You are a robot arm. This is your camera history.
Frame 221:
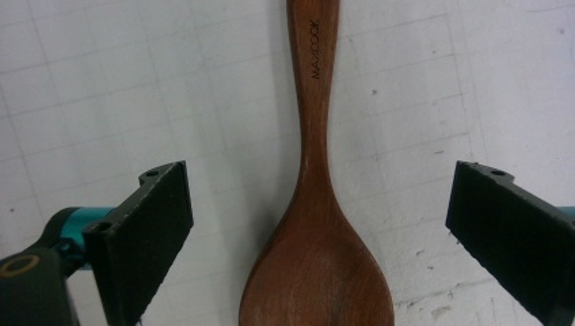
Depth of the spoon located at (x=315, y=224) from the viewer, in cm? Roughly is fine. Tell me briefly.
13 centimeters, roughly.
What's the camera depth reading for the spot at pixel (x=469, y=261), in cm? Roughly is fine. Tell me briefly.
It's about 15 centimeters away.
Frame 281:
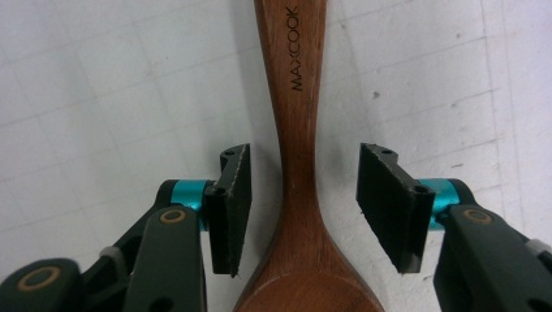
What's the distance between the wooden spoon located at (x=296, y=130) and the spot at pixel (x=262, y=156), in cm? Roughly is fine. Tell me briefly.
The distance is about 3 centimeters.
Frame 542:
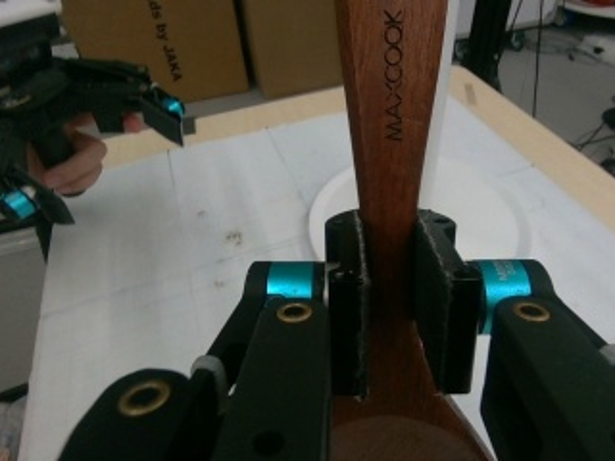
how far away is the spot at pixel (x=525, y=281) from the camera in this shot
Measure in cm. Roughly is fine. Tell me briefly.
Somewhere near 8 centimeters.
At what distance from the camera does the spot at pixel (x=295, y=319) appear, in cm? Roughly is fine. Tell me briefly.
7 centimeters from the camera.
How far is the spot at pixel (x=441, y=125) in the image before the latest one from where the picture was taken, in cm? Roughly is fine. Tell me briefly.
Roughly 11 centimeters.
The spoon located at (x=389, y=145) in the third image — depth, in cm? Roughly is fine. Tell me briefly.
It's roughly 9 centimeters from the lens.
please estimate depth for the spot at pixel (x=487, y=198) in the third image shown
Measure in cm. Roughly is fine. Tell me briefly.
Roughly 39 centimeters.
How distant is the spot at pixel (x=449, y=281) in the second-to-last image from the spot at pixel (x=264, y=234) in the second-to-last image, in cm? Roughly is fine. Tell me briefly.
About 7 centimeters apart.
